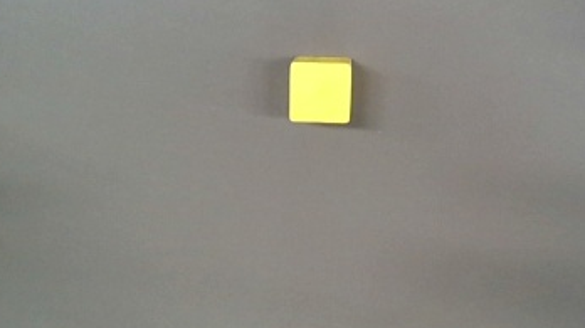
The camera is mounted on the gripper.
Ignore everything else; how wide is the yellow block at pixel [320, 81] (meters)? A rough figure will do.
0.05 meters
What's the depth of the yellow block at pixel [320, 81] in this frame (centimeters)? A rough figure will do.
53 centimeters
